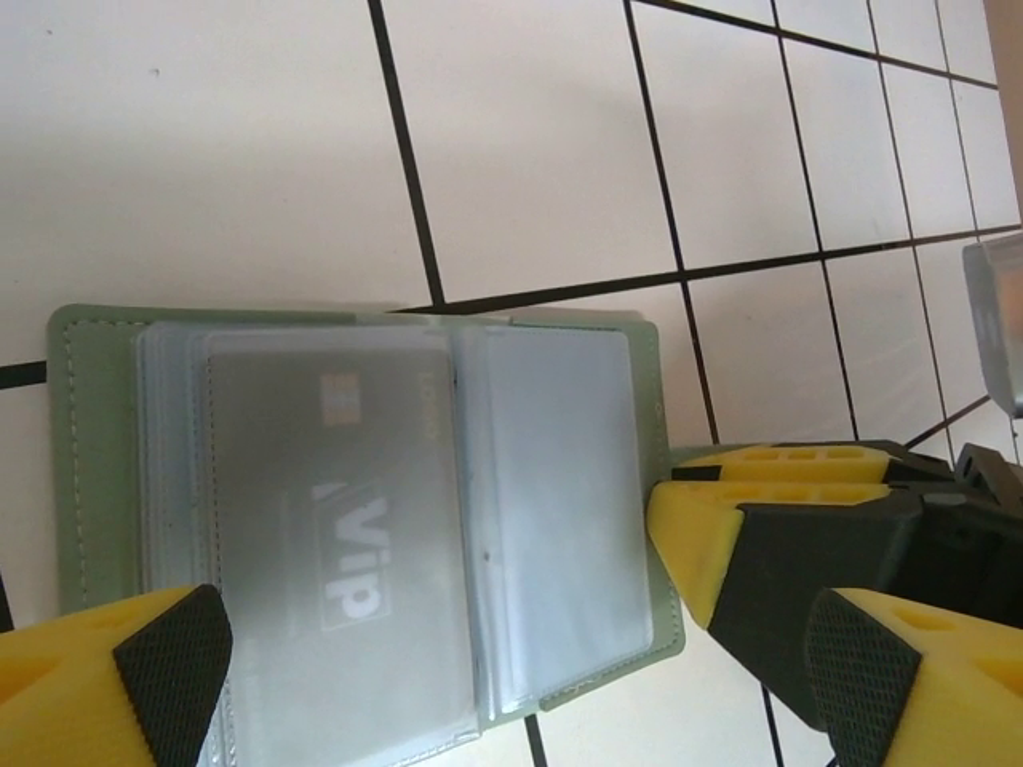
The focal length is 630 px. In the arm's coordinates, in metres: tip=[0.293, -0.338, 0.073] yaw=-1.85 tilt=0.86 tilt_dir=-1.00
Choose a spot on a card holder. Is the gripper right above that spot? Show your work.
Card holder: at (550, 344)
Going straight down, the gripper lands at: (363, 573)
Error right in the picture ≈ 0.050 m
Error up in the picture ≈ 0.057 m
Picture right, in the arm's axes = (cos(yaw), sin(yaw)) = (cos(-1.85), sin(-1.85)) = (-0.276, -0.961)
Picture up, in the arm's axes = (-sin(yaw), cos(yaw)) = (0.961, -0.276)
Move = error right * picture right + error up * picture up = 0.050 * (-0.276, -0.961) + 0.057 * (0.961, -0.276) = (0.041, -0.064) m
New position = tip + move = (0.293, -0.338) + (0.041, -0.064) = (0.334, -0.402) m
Length of the move = sqrt(0.041^2 + (-0.064)^2) = 0.076 m
Lined up (within 0.02 m)? 0.076 >= 0.02, so no
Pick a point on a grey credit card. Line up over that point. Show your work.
Grey credit card: at (320, 545)
Going straight down, the gripper lands at: (363, 573)
Error right in the picture ≈ -0.010 m
Error up in the picture ≈ 0.006 m
Picture right, in the arm's axes = (cos(yaw), sin(yaw)) = (cos(-1.85), sin(-1.85)) = (-0.276, -0.961)
Picture up, in the arm's axes = (-sin(yaw), cos(yaw)) = (0.961, -0.276)
Move = error right * picture right + error up * picture up = -0.010 * (-0.276, -0.961) + 0.006 * (0.961, -0.276) = (0.009, 0.008) m
New position = tip + move = (0.293, -0.338) + (0.009, 0.008) = (0.302, -0.330) m
Length of the move = sqrt(0.009^2 + 0.008^2) = 0.012 m
Lined up already (within 0.02 m)? 0.012 < 0.02, so yes
